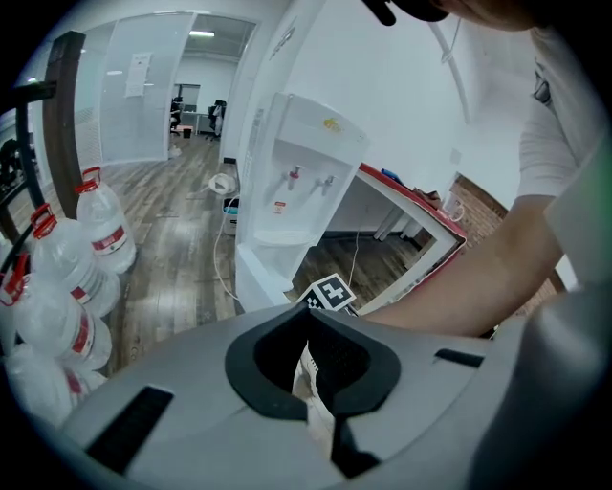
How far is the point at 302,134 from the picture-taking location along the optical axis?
0.910 ft

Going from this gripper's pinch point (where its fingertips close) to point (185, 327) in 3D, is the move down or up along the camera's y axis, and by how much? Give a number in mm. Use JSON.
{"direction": "down", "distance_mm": 333}

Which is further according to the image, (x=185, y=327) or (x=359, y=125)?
(x=359, y=125)

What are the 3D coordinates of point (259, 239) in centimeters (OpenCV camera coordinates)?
(-15.0, -1.1, 44.0)

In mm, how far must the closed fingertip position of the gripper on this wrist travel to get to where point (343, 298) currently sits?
160

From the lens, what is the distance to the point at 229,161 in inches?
81.70

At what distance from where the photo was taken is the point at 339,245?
4.577ft

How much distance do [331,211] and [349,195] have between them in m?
0.75

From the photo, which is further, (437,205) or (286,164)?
(437,205)

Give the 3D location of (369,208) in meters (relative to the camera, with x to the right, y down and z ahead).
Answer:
(0.632, -0.357, 1.378)

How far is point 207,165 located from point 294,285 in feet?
7.46

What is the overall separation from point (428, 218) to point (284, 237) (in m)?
0.53

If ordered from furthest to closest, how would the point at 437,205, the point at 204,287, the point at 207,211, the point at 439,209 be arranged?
the point at 207,211 → the point at 204,287 → the point at 437,205 → the point at 439,209

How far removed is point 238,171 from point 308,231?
1787 millimetres

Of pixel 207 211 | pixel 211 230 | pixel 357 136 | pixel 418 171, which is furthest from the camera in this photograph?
pixel 418 171

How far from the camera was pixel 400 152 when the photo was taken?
0.98 metres

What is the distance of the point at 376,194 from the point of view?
1.27 metres

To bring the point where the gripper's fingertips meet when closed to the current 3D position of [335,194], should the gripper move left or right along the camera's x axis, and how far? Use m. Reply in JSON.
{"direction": "right", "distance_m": 0.083}

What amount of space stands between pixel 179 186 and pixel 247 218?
1.57 m

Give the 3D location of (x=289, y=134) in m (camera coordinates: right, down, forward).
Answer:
(-0.039, -0.236, 0.268)

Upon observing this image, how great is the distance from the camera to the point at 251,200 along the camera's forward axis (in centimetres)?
35.4

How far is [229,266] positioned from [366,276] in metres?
1.09

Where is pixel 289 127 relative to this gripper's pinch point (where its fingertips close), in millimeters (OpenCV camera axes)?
(-46, -299, 147)

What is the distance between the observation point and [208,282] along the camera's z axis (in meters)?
0.69

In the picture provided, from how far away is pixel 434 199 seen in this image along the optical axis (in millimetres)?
541

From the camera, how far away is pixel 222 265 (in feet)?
2.62
